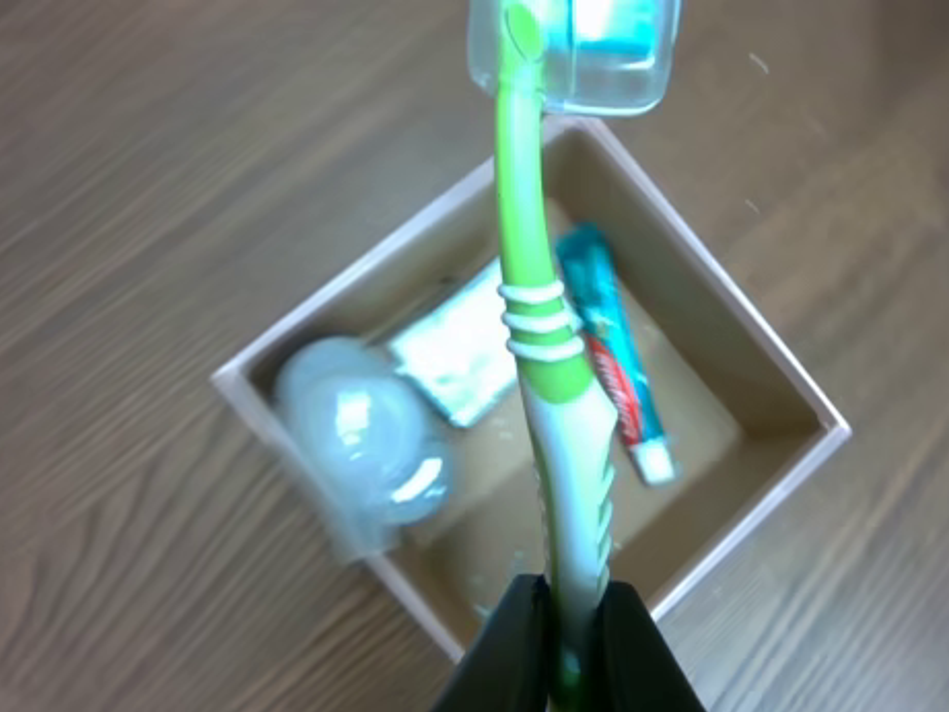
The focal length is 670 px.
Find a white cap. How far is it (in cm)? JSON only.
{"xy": [653, 459], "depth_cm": 36.6}
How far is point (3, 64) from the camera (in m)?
0.351
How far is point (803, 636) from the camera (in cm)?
38.5
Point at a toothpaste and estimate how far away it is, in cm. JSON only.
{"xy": [585, 256], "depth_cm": 37.5}
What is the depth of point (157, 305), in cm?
35.0
